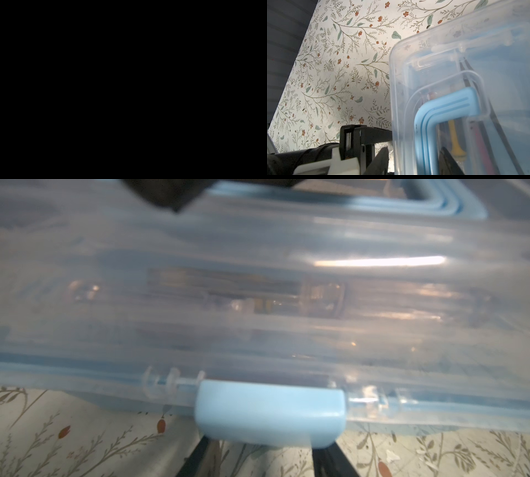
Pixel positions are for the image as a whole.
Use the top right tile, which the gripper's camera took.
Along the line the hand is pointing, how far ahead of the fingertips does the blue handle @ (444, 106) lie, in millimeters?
14 millimeters
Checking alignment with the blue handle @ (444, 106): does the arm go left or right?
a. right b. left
a
